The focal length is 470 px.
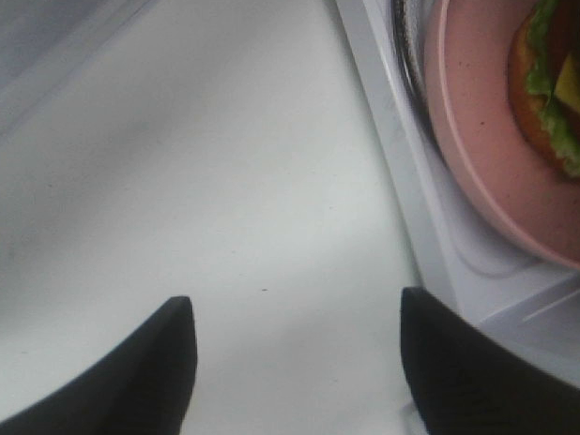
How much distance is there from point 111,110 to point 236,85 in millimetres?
69

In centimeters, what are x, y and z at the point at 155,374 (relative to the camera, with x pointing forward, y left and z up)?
(8.7, 2.5, -2.9)

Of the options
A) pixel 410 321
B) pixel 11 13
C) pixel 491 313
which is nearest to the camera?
pixel 410 321

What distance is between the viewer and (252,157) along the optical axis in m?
0.27

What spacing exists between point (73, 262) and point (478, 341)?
0.689 feet

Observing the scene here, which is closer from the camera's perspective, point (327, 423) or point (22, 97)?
point (22, 97)

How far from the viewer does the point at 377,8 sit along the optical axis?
0.25 metres

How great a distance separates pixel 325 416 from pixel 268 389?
0.04 m

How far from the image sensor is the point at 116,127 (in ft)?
0.82

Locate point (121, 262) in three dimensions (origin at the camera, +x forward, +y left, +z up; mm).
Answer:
(248, 88, -23)

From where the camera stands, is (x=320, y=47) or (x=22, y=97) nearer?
(x=22, y=97)

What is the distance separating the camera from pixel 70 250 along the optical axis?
24.1cm

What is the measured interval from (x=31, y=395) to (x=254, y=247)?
13.1cm

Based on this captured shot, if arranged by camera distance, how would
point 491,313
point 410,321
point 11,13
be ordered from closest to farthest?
point 410,321
point 11,13
point 491,313

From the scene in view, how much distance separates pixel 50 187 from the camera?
9.40 inches

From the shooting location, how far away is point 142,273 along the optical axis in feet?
0.82

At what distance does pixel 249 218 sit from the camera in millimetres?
269

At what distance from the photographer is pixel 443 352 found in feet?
0.30

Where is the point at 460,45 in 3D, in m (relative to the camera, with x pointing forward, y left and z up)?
(0.256, -0.093, 0.094)

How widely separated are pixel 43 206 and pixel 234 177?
0.319ft

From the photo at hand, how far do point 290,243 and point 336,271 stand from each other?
3.4 cm

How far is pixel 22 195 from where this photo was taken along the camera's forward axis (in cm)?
23.5
